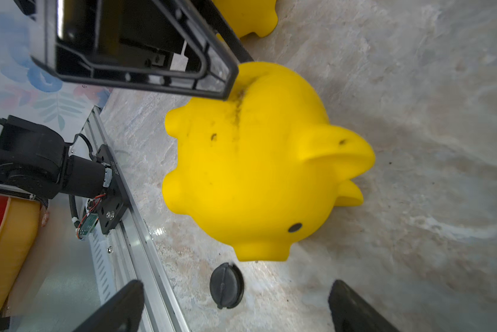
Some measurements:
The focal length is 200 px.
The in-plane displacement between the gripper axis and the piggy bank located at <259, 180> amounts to 0.9 centimetres to the right and 4.7 centimetres up.
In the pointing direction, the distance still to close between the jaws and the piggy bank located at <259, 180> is 1.7 centimetres.
